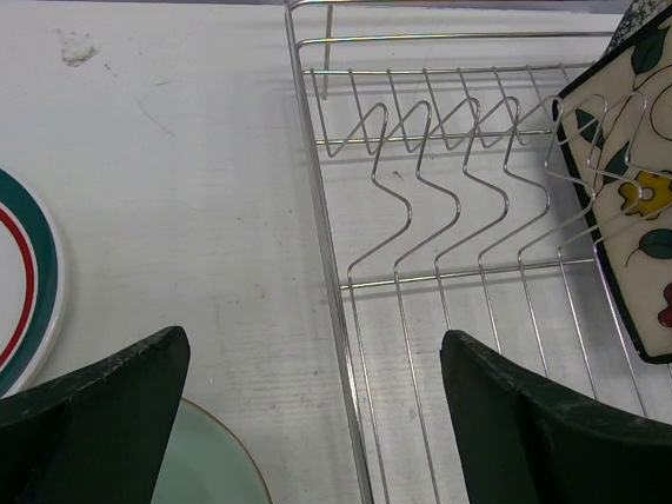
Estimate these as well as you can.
Would a small pan to the left move the white teal-rimmed plate located at <12, 247> closer to the edge of the picture?
No
After spinning the image a full circle, would the white teal-rimmed plate located at <12, 247> lie left or right of centre?
Left
